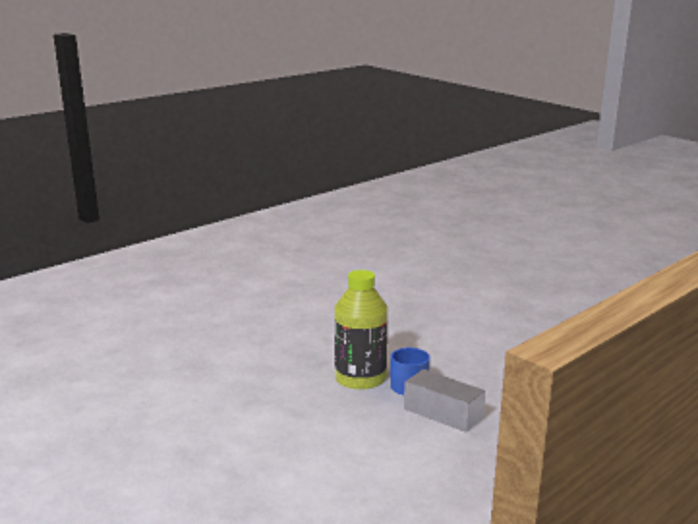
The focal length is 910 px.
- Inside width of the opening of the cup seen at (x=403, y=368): 41 mm
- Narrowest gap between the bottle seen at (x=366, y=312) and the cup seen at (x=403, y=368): 8 mm
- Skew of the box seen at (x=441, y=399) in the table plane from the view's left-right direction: 38°
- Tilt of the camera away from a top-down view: 68°
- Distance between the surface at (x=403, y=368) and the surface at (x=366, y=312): 76 mm
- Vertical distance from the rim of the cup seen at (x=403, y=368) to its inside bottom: 36 mm
